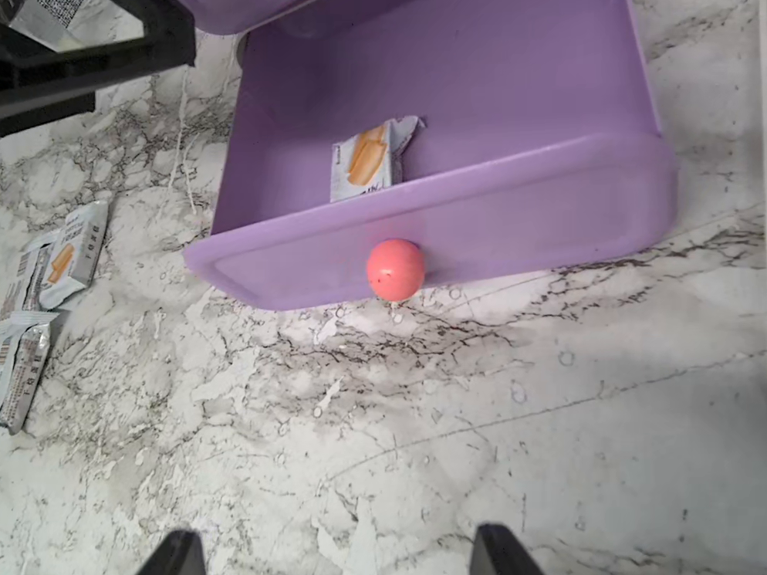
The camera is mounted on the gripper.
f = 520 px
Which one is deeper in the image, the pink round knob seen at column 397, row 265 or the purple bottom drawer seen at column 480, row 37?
the purple bottom drawer
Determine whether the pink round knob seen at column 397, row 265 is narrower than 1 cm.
no
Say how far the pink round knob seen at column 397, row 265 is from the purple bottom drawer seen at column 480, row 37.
15.3 cm
